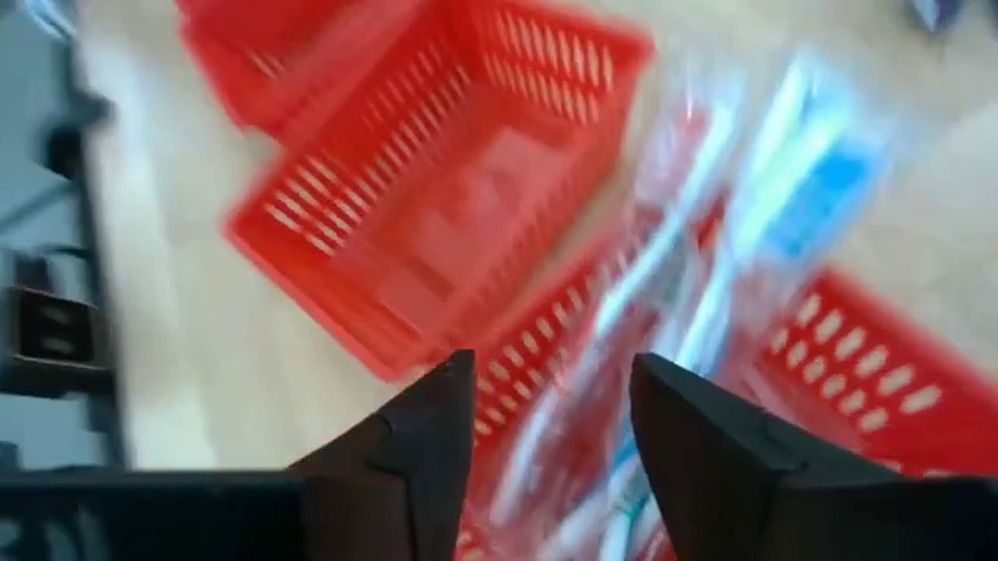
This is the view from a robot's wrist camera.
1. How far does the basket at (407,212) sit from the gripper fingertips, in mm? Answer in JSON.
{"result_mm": 164}
